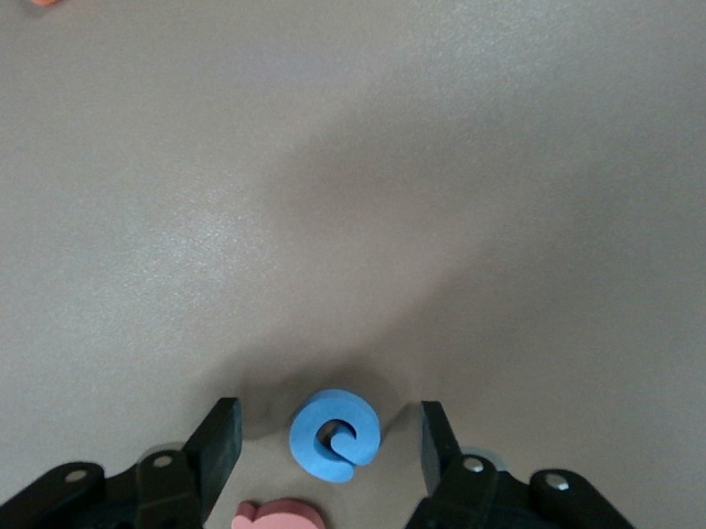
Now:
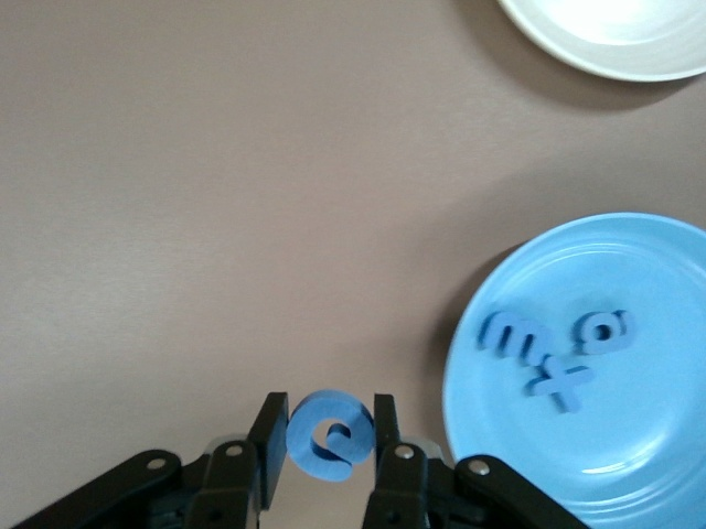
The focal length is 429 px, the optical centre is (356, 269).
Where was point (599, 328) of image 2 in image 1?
out of view
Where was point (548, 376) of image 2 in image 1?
out of view
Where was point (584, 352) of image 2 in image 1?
out of view
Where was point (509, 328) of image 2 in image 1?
out of view
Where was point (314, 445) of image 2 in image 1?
moved
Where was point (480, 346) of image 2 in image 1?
out of view
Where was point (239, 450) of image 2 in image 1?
on the gripper
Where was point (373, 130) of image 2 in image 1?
out of view
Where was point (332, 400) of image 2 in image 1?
moved
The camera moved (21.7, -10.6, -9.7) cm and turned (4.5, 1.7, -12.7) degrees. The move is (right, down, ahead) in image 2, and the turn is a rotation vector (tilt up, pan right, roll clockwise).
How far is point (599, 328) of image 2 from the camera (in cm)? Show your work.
In image 1: out of view, so can't triangulate
Depth: about 25.1 cm
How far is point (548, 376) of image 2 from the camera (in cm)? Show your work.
In image 1: out of view, so can't triangulate
Depth: about 25.1 cm
